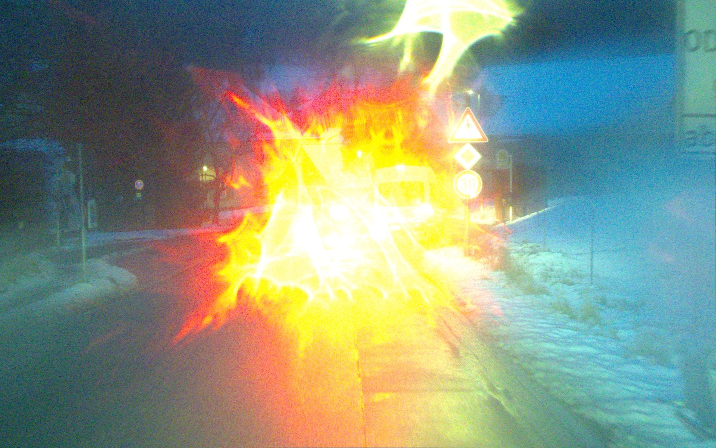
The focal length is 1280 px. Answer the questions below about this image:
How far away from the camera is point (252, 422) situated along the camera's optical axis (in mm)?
8867

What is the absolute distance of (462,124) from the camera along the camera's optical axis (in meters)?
26.8

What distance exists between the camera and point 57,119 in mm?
28037

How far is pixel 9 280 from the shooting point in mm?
25330

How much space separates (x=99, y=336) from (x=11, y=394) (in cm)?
498

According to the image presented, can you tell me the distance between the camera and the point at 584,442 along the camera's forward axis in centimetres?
825

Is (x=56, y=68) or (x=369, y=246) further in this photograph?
(x=56, y=68)

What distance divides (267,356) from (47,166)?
16.1m

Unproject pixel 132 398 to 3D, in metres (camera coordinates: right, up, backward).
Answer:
(-1.73, -1.38, -9.95)

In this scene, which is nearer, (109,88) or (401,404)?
(401,404)

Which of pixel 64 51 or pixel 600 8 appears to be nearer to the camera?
pixel 600 8

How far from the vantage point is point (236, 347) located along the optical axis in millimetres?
13336

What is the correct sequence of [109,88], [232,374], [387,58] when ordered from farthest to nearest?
[109,88] → [387,58] → [232,374]

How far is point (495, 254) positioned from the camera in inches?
1043

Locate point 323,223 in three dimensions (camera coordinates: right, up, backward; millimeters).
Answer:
(-558, -61, -21832)

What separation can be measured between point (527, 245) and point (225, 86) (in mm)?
33677

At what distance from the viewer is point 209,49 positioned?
2301 inches

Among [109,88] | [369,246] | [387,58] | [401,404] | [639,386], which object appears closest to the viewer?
[401,404]

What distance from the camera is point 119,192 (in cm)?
5925

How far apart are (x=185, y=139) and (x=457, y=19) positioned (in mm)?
48230

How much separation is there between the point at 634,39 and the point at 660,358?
511cm

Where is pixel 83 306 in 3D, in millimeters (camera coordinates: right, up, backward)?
(-4263, -1359, -20043)

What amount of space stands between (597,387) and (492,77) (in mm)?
16894
